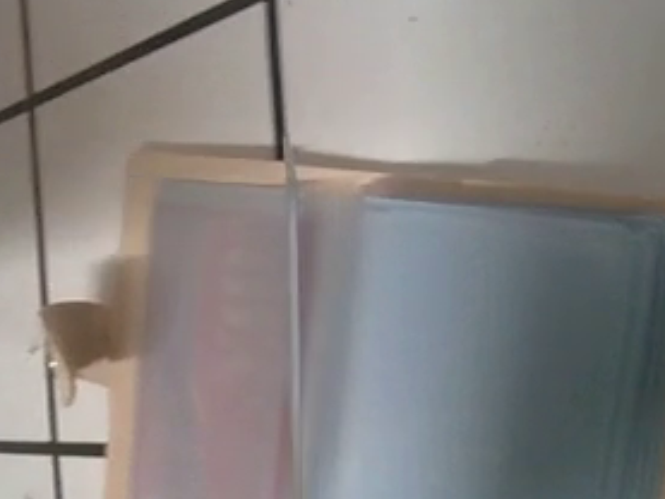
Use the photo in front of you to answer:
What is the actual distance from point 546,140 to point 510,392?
4.2cm

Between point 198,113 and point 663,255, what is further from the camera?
point 198,113

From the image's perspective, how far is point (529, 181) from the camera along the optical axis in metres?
0.17

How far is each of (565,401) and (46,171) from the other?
0.17 m

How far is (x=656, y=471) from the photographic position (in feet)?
0.46

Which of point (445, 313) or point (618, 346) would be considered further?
point (445, 313)

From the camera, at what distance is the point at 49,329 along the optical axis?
24.8cm

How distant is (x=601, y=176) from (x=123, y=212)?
0.414 feet

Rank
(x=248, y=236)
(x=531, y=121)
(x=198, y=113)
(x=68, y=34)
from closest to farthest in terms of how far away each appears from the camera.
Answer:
1. (x=531, y=121)
2. (x=248, y=236)
3. (x=198, y=113)
4. (x=68, y=34)

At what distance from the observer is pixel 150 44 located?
0.779 feet

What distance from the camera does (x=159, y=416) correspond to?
221mm

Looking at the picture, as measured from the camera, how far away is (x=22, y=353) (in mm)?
276

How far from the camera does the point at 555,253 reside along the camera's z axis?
15.5 cm

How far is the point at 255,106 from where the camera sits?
211mm

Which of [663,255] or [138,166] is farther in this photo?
[138,166]

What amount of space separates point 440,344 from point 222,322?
2.25 inches

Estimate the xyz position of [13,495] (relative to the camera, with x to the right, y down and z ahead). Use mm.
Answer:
(-98, 75, 280)

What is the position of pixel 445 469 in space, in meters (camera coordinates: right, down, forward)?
(0.020, 0.039, 0.165)

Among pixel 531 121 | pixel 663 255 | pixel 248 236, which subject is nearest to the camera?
pixel 663 255

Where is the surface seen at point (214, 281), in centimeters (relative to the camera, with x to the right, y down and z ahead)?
(-2.6, 0.7, 20.9)

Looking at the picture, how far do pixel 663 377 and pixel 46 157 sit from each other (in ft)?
0.61

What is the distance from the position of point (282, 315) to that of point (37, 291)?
10.8cm

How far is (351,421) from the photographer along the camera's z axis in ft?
0.59
